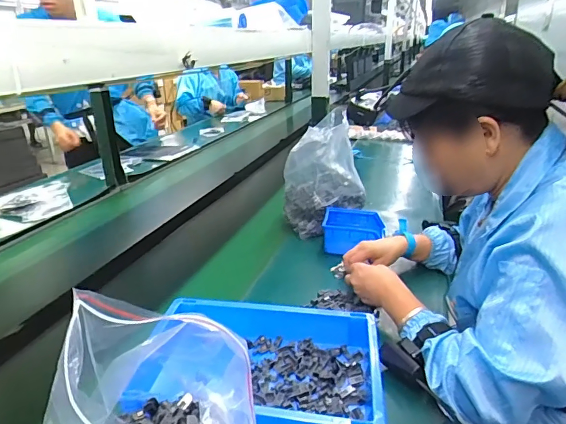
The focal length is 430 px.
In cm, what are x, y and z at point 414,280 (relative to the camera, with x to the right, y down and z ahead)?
(27.6, 14.4, 91.2)

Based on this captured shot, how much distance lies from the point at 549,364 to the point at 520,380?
0.036 meters

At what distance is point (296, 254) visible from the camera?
977 mm

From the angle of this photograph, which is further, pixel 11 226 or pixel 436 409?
pixel 11 226

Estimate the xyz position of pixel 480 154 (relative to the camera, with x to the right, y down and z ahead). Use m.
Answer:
(0.274, -0.079, 0.602)

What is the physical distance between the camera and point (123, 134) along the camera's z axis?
2158mm

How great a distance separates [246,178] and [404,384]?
1.098 meters

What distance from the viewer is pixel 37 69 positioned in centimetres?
33.1

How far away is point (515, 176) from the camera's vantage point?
610 mm

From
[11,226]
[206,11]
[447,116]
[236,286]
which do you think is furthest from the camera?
[206,11]

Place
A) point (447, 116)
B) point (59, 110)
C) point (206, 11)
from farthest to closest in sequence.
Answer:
1. point (59, 110)
2. point (206, 11)
3. point (447, 116)

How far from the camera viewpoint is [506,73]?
54.6cm

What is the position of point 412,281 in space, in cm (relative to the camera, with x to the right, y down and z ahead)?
(27.4, 14.6, 91.6)

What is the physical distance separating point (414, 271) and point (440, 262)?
55 millimetres

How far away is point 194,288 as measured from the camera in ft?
2.967

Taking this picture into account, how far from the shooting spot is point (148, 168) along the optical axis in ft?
5.898

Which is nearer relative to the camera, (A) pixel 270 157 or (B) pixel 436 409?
(B) pixel 436 409

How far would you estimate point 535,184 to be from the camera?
56.4 centimetres

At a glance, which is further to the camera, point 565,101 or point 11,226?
point 11,226

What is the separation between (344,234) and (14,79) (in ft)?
2.394

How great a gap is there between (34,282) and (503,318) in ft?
4.306

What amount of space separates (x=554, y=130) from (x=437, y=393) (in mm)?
384

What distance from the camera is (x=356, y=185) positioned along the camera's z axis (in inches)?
41.99
